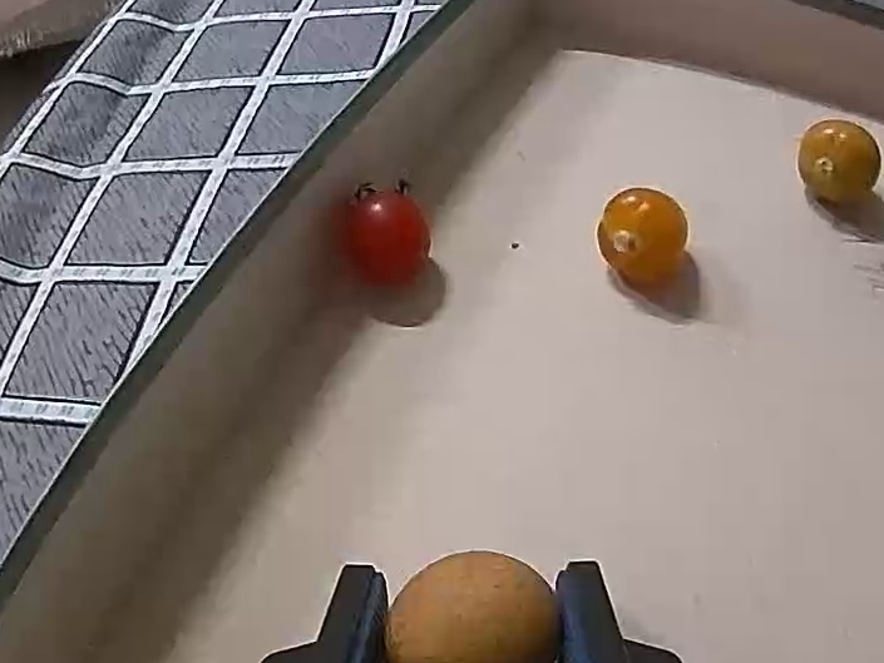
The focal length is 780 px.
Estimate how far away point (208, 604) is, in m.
0.14
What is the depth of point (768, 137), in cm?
19.7
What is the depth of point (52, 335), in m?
0.18
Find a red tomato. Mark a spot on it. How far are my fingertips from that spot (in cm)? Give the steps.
Where the fingertips would meet: at (471, 589), depth ≈ 13.1 cm
Red tomato: at (384, 223), depth ≈ 16.4 cm
Forward = object depth - fingertip depth = 16.4 - 13.1 = 3.3 cm
Right of the fingertips ≈ -1.9 cm
Down from the fingertips ≈ -7.0 cm
Total distance = √(forward² + right² + down²) = √(3.3² + (-1.9)² + (-7.0)²) = 8.0 cm
